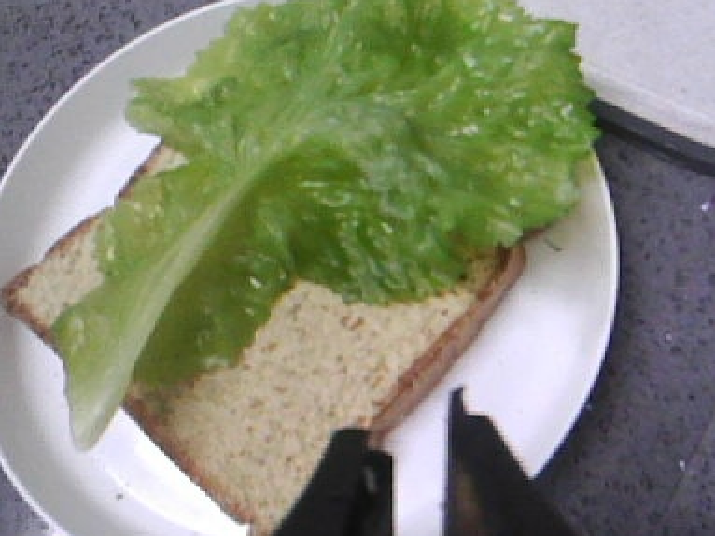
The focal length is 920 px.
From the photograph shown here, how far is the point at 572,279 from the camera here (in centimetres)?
24.9

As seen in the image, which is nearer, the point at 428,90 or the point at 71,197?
the point at 428,90

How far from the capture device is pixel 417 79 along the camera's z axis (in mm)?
246

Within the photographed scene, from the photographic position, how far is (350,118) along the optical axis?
0.233 m

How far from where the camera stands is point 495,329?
256mm

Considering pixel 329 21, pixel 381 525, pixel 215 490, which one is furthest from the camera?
pixel 329 21

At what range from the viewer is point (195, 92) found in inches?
10.56

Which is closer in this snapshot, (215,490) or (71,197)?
(215,490)

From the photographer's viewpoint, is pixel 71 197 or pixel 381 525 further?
pixel 71 197

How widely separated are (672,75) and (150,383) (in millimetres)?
176

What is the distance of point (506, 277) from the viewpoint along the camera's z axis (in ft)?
0.811

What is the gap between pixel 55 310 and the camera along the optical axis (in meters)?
0.261

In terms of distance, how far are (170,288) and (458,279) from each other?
7.4 centimetres

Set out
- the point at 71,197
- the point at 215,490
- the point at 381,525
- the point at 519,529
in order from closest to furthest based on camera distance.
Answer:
1. the point at 519,529
2. the point at 381,525
3. the point at 215,490
4. the point at 71,197

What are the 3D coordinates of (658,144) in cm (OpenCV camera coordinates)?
(8.9, -3.6, 26.7)

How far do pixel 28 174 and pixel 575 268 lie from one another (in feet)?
0.540

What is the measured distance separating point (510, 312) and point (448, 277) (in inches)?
1.04

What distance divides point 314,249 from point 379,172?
33 mm

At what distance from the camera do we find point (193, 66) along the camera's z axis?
280mm

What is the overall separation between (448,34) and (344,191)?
0.055 m

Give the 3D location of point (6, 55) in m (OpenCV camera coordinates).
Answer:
(-0.122, -0.074, 0.326)

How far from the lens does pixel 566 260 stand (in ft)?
0.822

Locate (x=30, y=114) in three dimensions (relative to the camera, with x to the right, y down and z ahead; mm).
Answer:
(-110, -52, 315)
